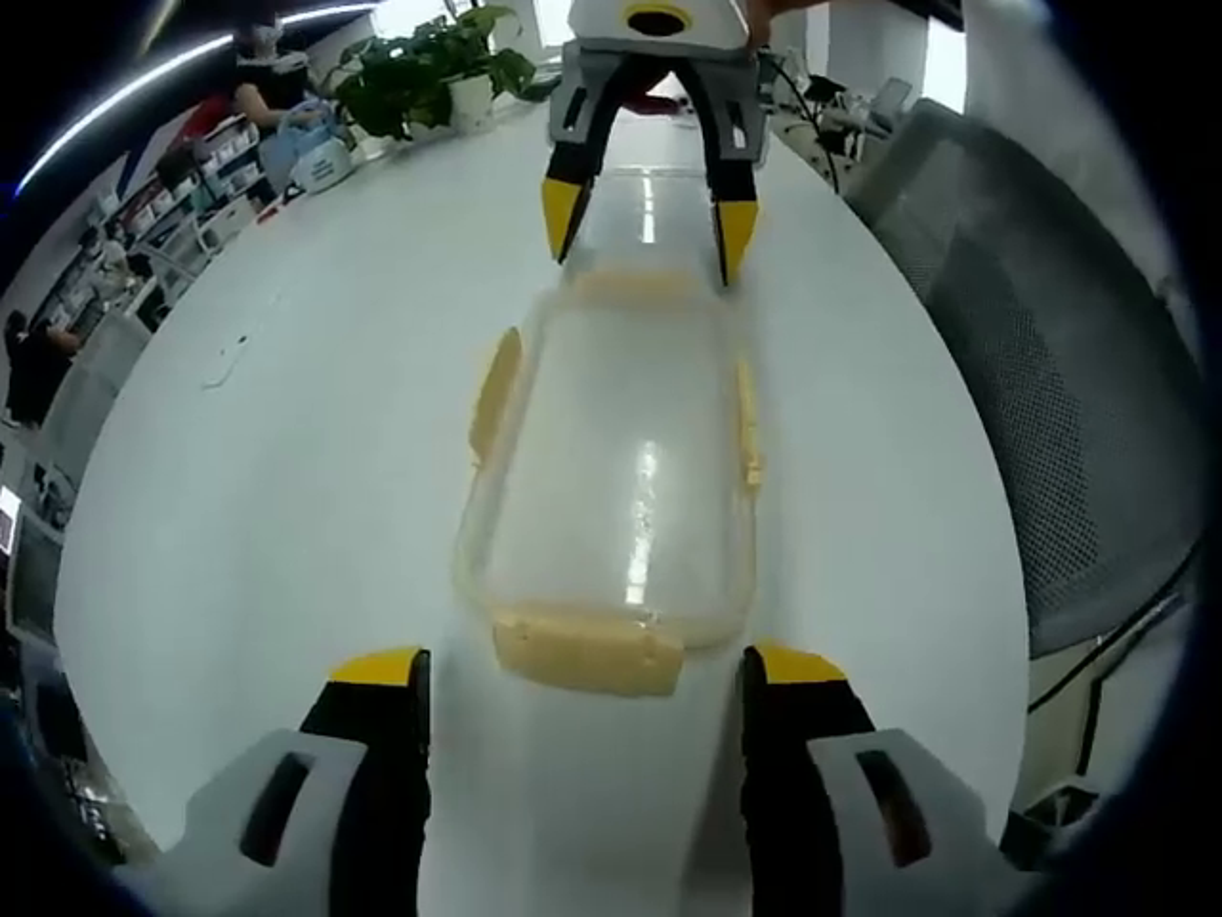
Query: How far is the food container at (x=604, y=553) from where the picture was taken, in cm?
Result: 14.8 cm
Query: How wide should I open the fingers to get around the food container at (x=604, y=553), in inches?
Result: 4.6 in
